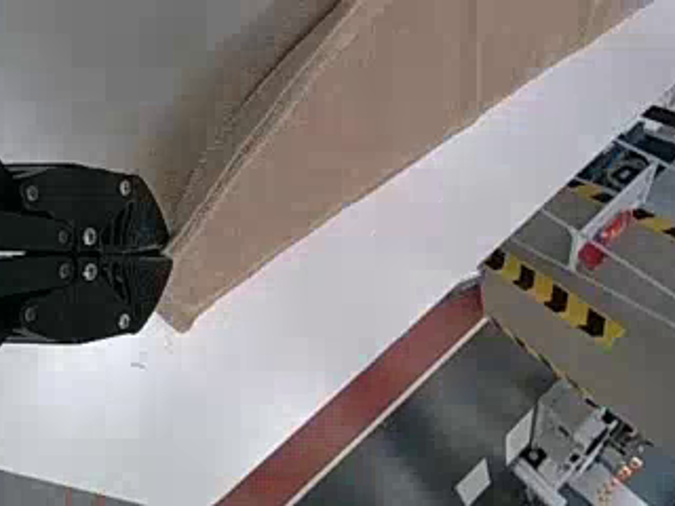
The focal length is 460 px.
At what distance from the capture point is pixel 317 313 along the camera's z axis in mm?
542

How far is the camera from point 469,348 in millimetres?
3464

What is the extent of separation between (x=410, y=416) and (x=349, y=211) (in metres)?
3.298

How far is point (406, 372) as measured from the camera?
297.0 cm

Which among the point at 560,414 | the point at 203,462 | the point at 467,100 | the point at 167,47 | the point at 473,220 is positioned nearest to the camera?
the point at 167,47

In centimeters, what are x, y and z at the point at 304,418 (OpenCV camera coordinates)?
(-4.8, 23.8, 65.8)

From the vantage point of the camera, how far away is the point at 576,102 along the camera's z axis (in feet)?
2.113

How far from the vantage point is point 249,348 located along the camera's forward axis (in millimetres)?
503

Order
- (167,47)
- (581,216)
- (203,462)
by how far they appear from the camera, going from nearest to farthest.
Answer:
1. (167,47)
2. (203,462)
3. (581,216)

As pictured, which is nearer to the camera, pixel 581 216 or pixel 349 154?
pixel 349 154

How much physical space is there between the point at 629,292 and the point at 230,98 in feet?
7.696

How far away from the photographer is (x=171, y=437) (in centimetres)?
50.1

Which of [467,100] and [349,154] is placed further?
[467,100]

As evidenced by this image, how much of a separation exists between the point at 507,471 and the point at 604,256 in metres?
6.855

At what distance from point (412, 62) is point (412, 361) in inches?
106.25

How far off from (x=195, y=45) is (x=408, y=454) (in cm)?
417.8

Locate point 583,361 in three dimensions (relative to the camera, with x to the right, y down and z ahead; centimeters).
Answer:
(129.8, 57.5, 245.2)

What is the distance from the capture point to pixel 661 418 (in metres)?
2.230

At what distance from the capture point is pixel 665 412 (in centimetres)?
215.1

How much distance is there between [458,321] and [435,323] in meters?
0.267

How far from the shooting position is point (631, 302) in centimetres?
203.7

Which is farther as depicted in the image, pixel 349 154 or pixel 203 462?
pixel 203 462

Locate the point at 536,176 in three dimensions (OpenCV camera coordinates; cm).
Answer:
(29.5, -11.4, 68.5)
